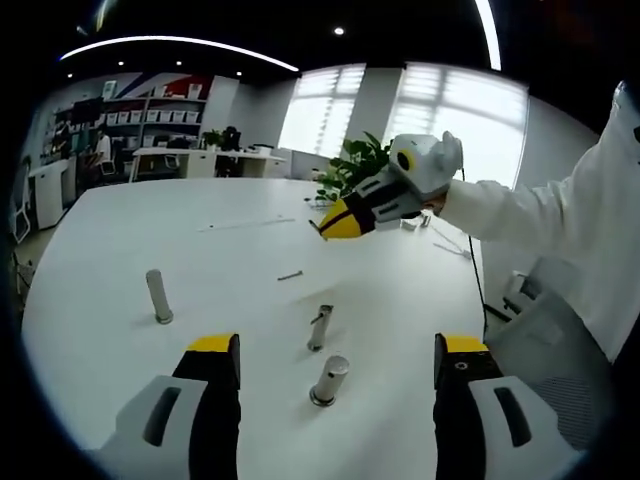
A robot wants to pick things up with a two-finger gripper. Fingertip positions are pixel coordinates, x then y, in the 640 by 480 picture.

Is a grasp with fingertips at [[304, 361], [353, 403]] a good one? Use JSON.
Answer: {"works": true}

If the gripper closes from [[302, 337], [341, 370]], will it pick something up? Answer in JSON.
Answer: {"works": false, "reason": "finger_hits_object"}

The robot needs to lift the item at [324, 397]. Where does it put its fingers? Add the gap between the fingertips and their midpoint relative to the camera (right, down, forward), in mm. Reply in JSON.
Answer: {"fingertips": [[314, 367], [346, 394]], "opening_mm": 40, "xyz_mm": [-3, 123, 158]}

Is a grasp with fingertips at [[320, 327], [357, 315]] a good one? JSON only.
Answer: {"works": false, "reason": "finger_hits_object"}

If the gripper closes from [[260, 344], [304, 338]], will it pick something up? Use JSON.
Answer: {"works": false, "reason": "finger_hits_object"}

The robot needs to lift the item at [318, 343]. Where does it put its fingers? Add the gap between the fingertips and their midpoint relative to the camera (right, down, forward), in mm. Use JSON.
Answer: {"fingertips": [[308, 319], [324, 341]], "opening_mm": 34, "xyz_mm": [-18, 95, 214]}

